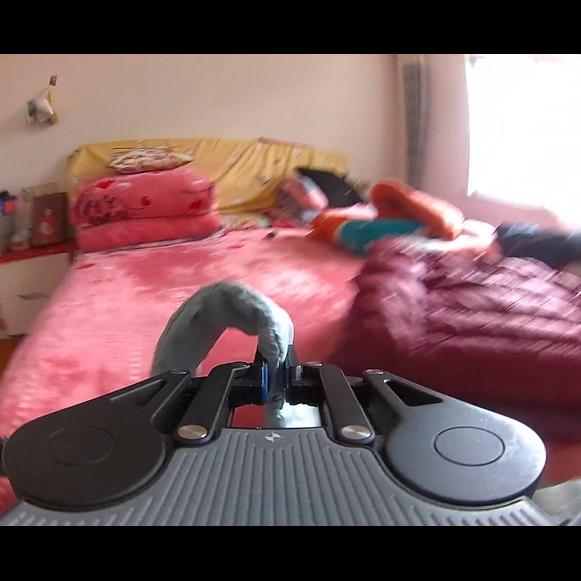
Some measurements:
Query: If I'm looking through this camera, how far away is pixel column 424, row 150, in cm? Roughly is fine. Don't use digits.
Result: One hundred ninety-seven centimetres.
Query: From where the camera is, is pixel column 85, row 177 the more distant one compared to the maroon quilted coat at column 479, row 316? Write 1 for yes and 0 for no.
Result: 1
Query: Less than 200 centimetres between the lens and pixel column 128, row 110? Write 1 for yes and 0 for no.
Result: 1
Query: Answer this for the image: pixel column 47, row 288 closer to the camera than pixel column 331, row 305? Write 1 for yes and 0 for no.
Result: 0
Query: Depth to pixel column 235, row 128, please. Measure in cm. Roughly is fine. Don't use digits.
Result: One hundred forty-seven centimetres.
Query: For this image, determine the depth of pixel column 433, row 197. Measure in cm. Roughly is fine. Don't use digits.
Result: Two hundred five centimetres.
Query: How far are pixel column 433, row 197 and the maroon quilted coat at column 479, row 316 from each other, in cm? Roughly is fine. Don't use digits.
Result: Two hundred twenty-four centimetres.
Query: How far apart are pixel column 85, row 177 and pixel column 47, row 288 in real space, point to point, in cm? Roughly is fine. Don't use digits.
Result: Fifty-nine centimetres.
